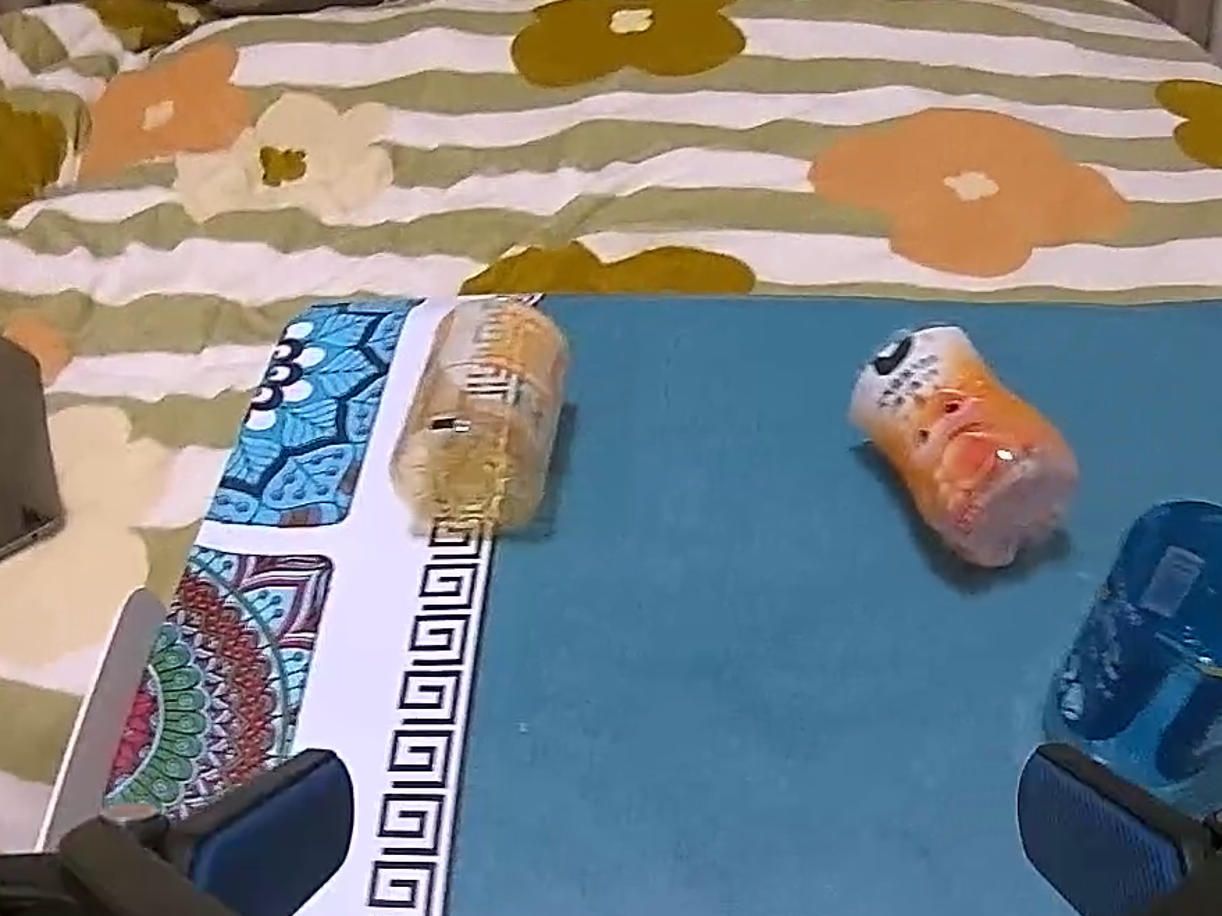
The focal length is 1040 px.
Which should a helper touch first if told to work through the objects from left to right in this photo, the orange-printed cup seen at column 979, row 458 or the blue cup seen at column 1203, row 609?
The orange-printed cup.

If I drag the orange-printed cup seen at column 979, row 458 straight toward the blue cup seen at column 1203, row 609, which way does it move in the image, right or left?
Right.

